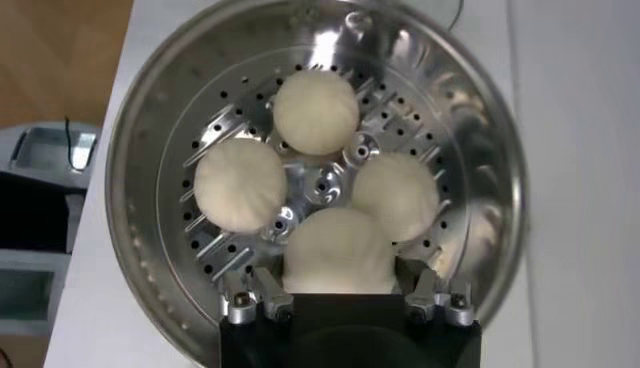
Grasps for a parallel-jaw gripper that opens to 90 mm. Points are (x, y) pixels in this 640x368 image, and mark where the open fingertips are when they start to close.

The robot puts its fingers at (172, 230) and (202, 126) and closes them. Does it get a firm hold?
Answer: No

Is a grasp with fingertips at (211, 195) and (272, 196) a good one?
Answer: No

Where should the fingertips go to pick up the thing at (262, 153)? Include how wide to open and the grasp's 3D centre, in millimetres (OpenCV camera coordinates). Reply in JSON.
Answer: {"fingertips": [[194, 216], [289, 159]], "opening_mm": 90, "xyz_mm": [-66, 1, 270]}

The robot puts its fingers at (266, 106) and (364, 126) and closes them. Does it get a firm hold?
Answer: Yes

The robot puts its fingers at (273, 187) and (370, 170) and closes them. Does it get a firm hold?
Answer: No

